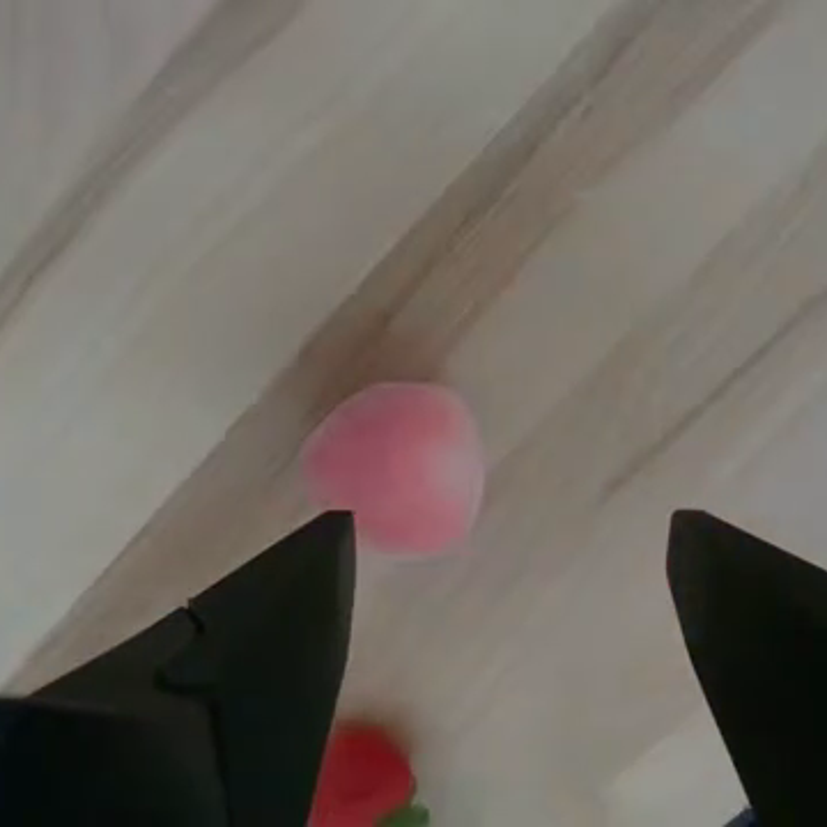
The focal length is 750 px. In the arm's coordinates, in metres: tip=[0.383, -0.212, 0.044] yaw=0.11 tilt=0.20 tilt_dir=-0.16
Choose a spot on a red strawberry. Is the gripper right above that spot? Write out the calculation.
Red strawberry: pixel (366, 779)
Where the gripper would land: (467, 446)
Error right in the picture ≈ -0.024 m
Error up in the picture ≈ -0.086 m
Picture right, in the arm's axes = (cos(yaw), sin(yaw)) = (cos(0.11), sin(0.11)) = (0.994, 0.110)
Picture up, in the arm's axes = (-sin(yaw), cos(yaw)) = (-0.110, 0.994)
Move = error right × picture right + error up × picture up = -0.024 × (0.994, 0.110) + (-0.086) × (-0.110, 0.994) = (-0.014, -0.088) m
New position = tip + move = (0.383, -0.212) + (-0.014, -0.088) = (0.369, -0.300) m
Distance to move = √((-0.014)² + (-0.088)²) = 0.089 m
Lined up (within 0.02 m)? 0.089 ≥ 0.02, so no
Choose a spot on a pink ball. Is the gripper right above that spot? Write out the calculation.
Pink ball: pixel (391, 451)
Where the gripper would land: (467, 446)
Error right in the picture ≈ -0.015 m
Error up in the picture ≈ 0.001 m
Picture right, in the arm's axes = (cos(yaw), sin(yaw)) = (cos(0.11), sin(0.11)) = (0.994, 0.110)
Picture up, in the arm's axes = (-sin(yaw), cos(yaw)) = (-0.110, 0.994)
Move = error right × picture right + error up × picture up = -0.015 × (0.994, 0.110) + 0.001 × (-0.110, 0.994) = (-0.015, -0.001) m
New position = tip + move = (0.383, -0.212) + (-0.015, -0.001) = (0.368, -0.213) m
Distance to move = √((-0.015)² + (-0.001)²) = 0.015 m
Lined up (within 0.02 m)? 0.015 < 0.02, so yes
